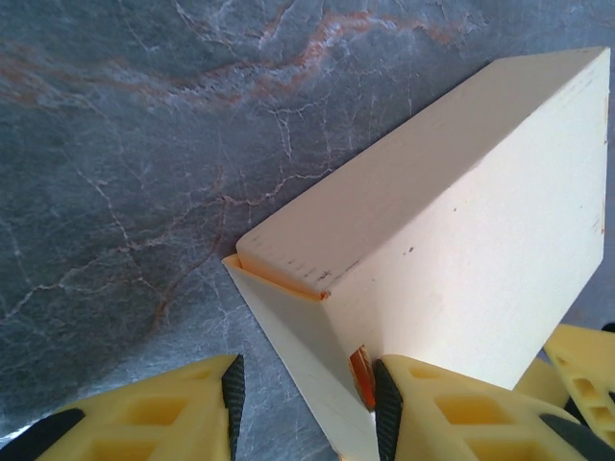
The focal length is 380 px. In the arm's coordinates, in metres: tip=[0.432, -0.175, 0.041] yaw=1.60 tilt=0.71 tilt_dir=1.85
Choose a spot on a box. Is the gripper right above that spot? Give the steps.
Box: at (452, 240)
Going straight down, the gripper lands at: (256, 332)
Gap right in the picture ≈ 0.041 m
Gap up in the picture ≈ 0.029 m
Picture right, in the arm's axes = (cos(yaw), sin(yaw)) = (cos(1.60), sin(1.60)) = (-0.029, 1.000)
Picture up, in the arm's axes = (-sin(yaw), cos(yaw)) = (-1.000, -0.029)
Move = gap right × picture right + gap up × picture up = 0.041 × (-0.029, 1.000) + 0.029 × (-1.000, -0.029) = (-0.030, 0.040) m
Target = tip + move = (0.432, -0.175) + (-0.030, 0.040) = (0.402, -0.135) m
Length of the move = √((-0.030)² + 0.040²) = 0.050 m
Lined up (within 0.02 m)? 0.050 ≥ 0.02, so no
